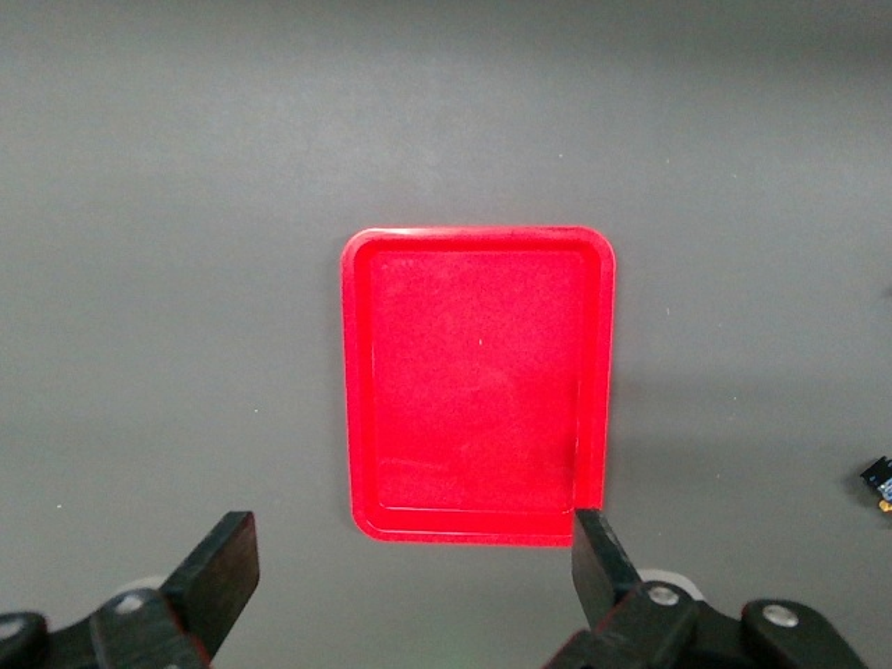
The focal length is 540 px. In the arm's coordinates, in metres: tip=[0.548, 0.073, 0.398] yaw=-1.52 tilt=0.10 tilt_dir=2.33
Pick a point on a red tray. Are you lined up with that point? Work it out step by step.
Red tray: pixel (478, 328)
Going straight down, the gripper lands at: (470, 340)
Offset right in the picture ≈ 0.009 m
Offset up in the picture ≈ 0.013 m
Picture right, in the arm's axes = (cos(yaw), sin(yaw)) = (cos(-1.52), sin(-1.52)) = (0.051, -0.999)
Picture up, in the arm's axes = (-sin(yaw), cos(yaw)) = (0.999, 0.051)
Move = offset right · picture right + offset up · picture up = 0.009 · (0.051, -0.999) + 0.013 · (0.999, 0.051) = (0.013, -0.008) m
Goal = tip + move = (0.548, 0.073) + (0.013, -0.008) = (0.561, 0.065) m
Distance to move = √(0.013² + (-0.008)²) = 0.015 m
Lined up (within 0.02 m)? 0.015 < 0.02, so yes
